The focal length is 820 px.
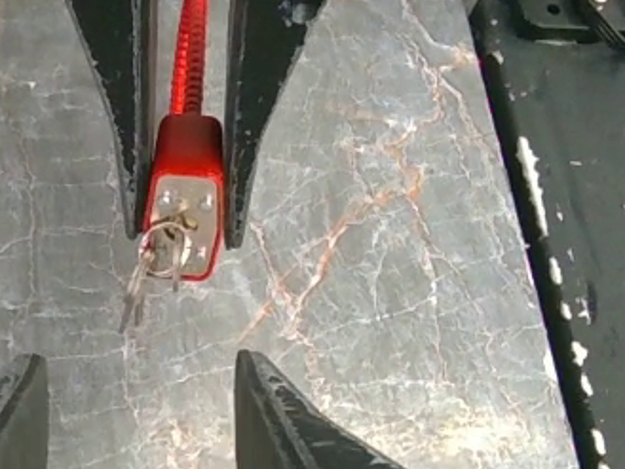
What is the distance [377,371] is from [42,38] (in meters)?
0.19

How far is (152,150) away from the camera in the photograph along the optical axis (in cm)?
20.3

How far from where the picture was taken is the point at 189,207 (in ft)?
0.66

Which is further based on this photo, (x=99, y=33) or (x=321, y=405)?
(x=321, y=405)

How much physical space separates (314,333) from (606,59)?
19.5 centimetres

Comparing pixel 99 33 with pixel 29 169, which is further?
pixel 29 169

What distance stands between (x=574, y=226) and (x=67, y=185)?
0.20m

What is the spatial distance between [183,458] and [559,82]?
0.771 feet

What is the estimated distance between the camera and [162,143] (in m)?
0.20

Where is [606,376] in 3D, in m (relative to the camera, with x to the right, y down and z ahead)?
(0.105, 0.053, 0.326)

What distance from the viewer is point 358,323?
1.013ft

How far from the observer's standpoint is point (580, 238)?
0.35 m

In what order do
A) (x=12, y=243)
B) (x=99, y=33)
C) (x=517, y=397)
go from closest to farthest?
(x=99, y=33) < (x=12, y=243) < (x=517, y=397)

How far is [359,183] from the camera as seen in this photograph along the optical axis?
33.8cm

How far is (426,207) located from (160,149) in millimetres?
159

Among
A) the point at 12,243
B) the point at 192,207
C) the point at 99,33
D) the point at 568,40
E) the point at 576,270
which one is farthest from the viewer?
the point at 568,40

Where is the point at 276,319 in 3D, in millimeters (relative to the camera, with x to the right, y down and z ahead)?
(-14, 31, 301)

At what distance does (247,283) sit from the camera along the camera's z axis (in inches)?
12.00

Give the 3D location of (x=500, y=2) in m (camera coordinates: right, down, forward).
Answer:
(0.082, -0.105, 0.401)

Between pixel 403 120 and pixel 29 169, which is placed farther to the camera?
pixel 403 120

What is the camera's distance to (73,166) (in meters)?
0.31

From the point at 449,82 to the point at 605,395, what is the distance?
0.14m

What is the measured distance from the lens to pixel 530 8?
0.39 meters
